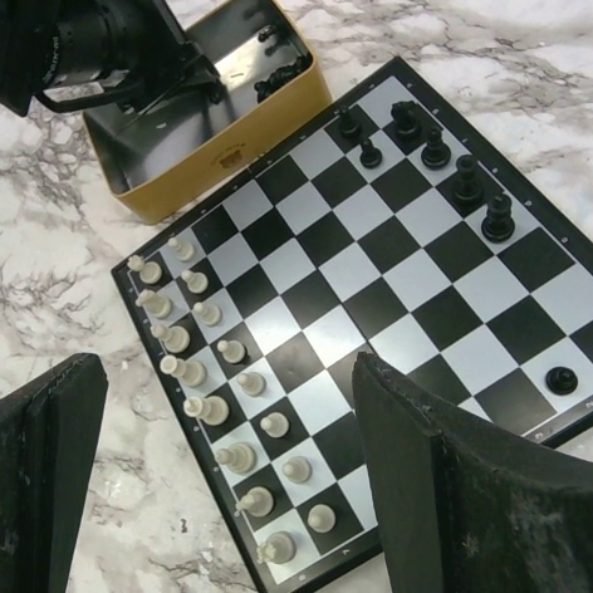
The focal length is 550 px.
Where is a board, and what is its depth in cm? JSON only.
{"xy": [351, 265], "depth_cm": 37.4}
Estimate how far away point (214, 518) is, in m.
0.375
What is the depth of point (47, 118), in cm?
57.2
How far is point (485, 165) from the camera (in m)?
0.360
